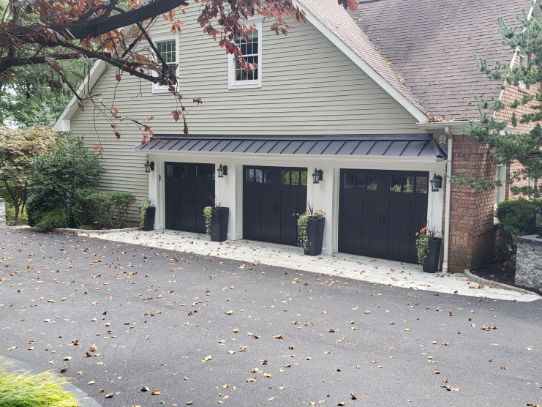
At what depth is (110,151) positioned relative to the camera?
60.5 ft

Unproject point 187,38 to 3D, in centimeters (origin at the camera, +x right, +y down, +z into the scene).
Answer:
(-259, -514, 1605)

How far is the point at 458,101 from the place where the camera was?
459 inches

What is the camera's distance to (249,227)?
1572cm

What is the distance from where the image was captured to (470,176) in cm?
1133

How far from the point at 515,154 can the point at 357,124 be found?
3.90 metres

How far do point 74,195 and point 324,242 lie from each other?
886 cm

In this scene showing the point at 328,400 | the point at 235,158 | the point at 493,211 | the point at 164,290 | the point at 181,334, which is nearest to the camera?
the point at 328,400

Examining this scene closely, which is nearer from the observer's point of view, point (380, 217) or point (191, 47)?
point (380, 217)

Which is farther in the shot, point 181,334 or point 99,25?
point 181,334

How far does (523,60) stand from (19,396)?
47.7ft

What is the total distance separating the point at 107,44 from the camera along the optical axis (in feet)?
20.9

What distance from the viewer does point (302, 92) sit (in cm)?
1388

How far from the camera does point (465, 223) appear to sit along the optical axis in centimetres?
1156

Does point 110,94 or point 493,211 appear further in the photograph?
point 110,94

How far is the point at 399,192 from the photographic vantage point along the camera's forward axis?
12.8 m

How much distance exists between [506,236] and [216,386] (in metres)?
8.70

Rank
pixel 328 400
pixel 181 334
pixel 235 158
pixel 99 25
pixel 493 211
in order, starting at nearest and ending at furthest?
pixel 99 25
pixel 328 400
pixel 181 334
pixel 493 211
pixel 235 158

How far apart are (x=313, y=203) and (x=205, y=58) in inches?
226

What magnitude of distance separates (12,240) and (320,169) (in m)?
9.46

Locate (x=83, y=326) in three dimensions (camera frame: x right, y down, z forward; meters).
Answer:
(-2.94, 1.93, 8.15)

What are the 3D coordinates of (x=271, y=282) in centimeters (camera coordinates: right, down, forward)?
(2, 169, 1095)

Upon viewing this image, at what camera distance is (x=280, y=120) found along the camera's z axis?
1437cm
